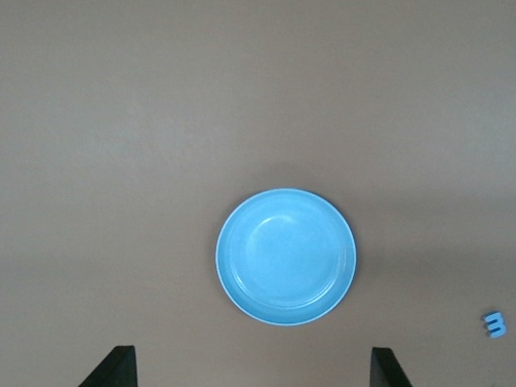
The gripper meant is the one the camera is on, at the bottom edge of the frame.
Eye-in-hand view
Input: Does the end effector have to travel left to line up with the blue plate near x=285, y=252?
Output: No
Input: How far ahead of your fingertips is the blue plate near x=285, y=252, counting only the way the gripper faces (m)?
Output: 0.424 metres
